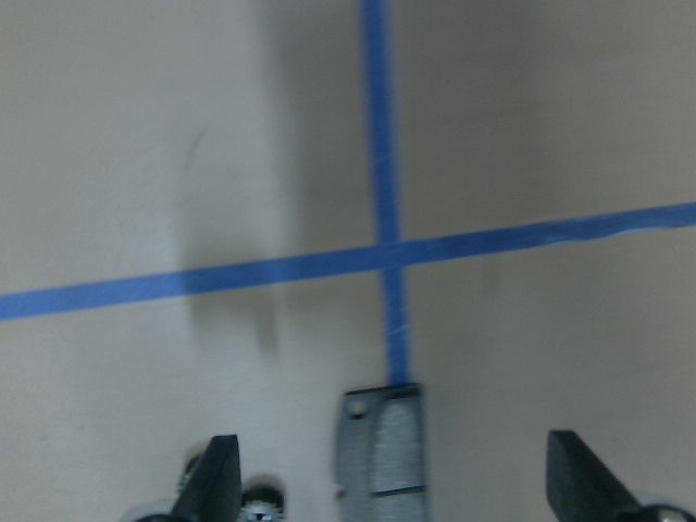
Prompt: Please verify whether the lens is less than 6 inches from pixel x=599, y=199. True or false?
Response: false

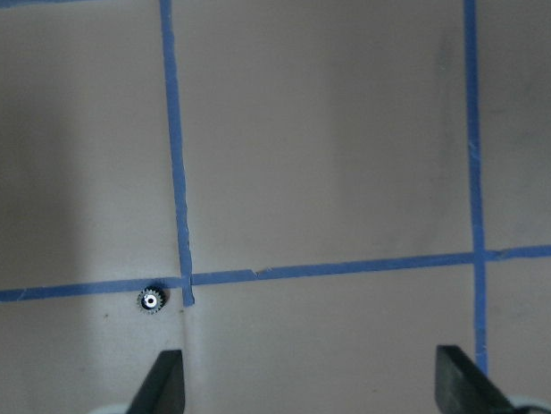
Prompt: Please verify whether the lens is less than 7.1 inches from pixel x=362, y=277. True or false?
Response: false

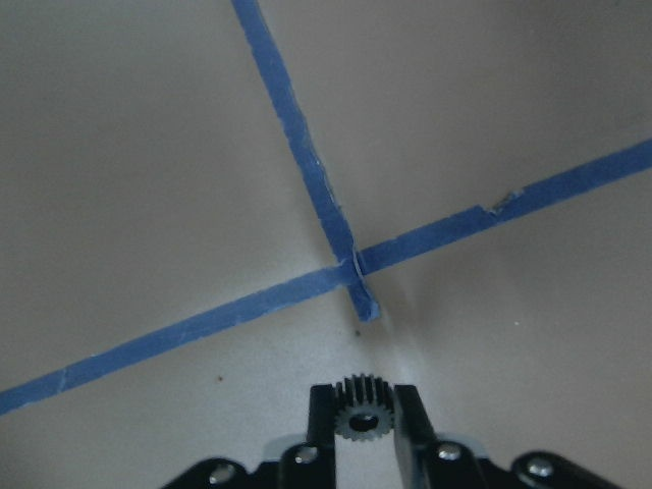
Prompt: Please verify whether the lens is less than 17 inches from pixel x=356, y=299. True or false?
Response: true

